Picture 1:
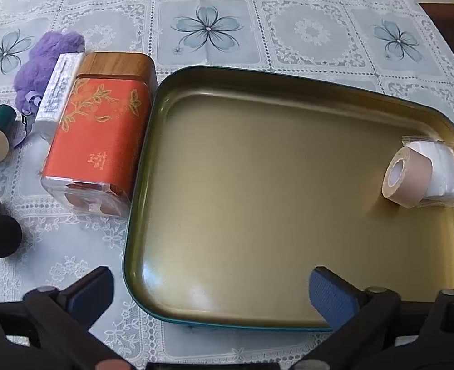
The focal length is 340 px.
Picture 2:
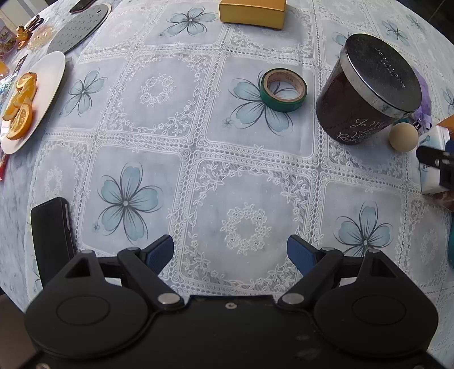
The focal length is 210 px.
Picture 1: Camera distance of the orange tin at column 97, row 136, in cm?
22.1
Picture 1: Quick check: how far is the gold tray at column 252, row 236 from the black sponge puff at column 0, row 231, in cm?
20.1
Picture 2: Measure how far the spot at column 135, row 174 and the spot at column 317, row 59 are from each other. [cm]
25.8
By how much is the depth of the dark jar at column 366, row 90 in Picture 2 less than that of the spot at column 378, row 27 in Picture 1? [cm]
27.2
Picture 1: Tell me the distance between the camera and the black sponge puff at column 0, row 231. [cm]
22.0
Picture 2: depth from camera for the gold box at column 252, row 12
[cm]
20.6
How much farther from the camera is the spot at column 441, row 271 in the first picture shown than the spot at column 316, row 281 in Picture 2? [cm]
19.3
